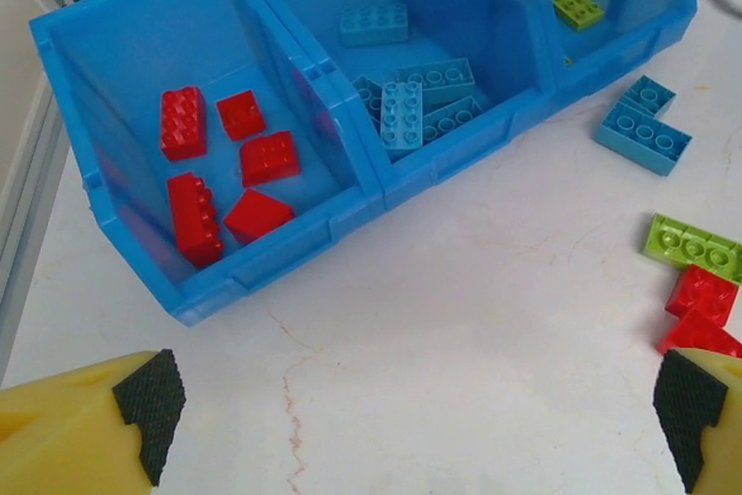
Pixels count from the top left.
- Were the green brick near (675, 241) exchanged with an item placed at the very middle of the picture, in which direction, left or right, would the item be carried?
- Right
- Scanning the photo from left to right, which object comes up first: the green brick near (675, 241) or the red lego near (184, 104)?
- The red lego
